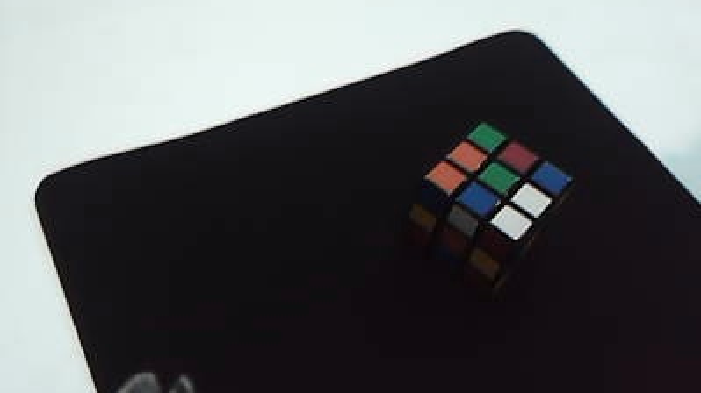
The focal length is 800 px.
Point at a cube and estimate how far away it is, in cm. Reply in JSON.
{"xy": [484, 204], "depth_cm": 40.0}
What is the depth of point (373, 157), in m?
0.489
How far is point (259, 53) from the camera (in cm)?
54.6
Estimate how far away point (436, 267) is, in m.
0.441
